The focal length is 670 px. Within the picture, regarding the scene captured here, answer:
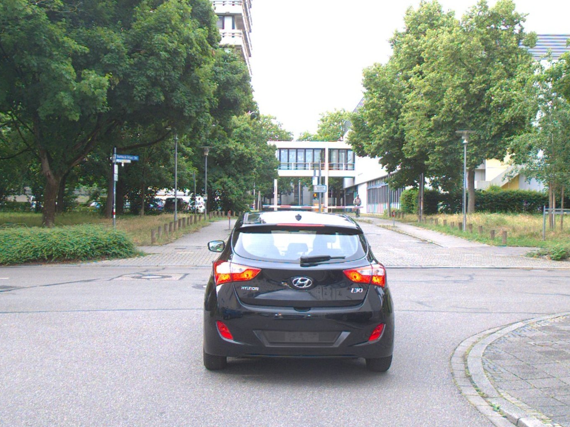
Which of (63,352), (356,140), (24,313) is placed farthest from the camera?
(356,140)

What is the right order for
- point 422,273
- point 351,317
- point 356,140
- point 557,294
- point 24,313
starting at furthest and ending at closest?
point 356,140 > point 422,273 > point 557,294 > point 24,313 > point 351,317

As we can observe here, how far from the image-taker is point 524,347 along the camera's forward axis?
24.9 ft

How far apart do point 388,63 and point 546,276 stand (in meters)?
33.1

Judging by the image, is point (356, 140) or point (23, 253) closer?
point (23, 253)

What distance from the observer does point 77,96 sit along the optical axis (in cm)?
2072

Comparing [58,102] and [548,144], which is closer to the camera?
[58,102]

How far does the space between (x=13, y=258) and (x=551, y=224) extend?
20.8m

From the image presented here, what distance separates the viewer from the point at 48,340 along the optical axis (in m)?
7.90

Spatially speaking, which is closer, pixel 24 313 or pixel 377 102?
pixel 24 313

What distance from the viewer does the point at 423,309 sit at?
1016 centimetres

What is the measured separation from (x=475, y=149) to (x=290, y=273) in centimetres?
3215

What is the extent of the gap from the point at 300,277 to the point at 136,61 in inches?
729

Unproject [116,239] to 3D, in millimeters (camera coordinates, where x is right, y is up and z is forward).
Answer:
(-4824, -716, 19215)

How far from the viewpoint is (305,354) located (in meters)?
5.64

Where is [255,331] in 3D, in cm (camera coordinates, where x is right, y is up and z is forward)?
(-25, -96, 577)

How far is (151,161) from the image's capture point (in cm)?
4652

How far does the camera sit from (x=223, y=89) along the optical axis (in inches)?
1172

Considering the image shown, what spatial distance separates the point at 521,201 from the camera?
49031 mm

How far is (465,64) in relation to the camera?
133 ft

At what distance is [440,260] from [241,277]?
46.1ft

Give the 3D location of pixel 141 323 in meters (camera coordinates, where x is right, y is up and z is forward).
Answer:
(-1.92, -1.39, 8.97)

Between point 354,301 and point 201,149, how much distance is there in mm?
45940
